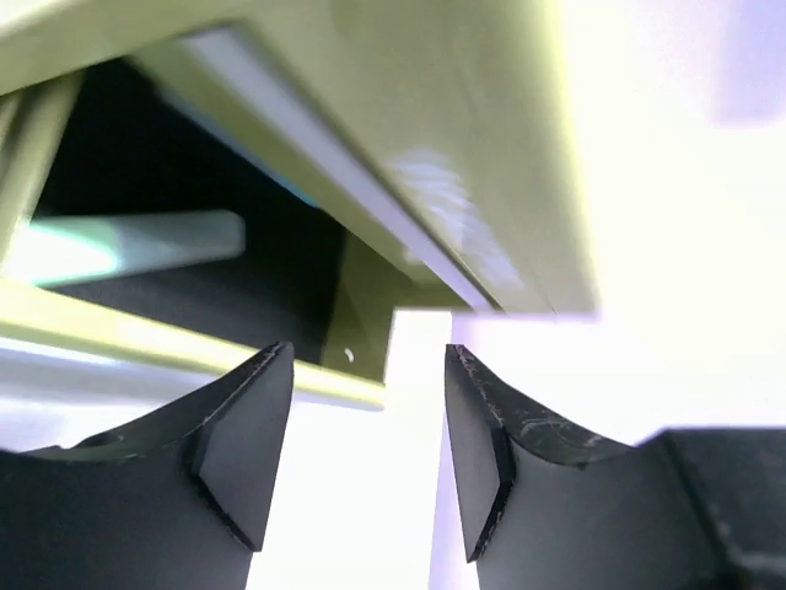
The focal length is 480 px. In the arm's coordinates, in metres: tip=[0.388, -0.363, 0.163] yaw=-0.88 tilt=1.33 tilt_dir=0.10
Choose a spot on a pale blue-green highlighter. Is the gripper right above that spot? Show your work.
Pale blue-green highlighter: at (122, 243)
Spot straight below the gripper: (205, 348)
Error right in the image ≈ 0.009 m (measured in the arm's xy plane; from this camera angle, the point appears left of the landing spot)
Error up in the image ≈ 0.044 m
Image right, in the arm's axes = (cos(yaw), sin(yaw)) = (cos(-0.88), sin(-0.88)) = (0.637, -0.771)
Image up, in the arm's axes = (-sin(yaw), cos(yaw)) = (0.771, 0.637)
Move = error right × image right + error up × image up = 0.009 × (0.637, -0.771) + 0.044 × (0.771, 0.637) = (0.040, 0.021) m
New position = tip + move = (0.388, -0.363) + (0.040, 0.021) = (0.428, -0.342) m
Distance to move = √(0.040² + 0.021²) = 0.045 m
Lined up (within 0.02 m)? 0.045 ≥ 0.02, so no
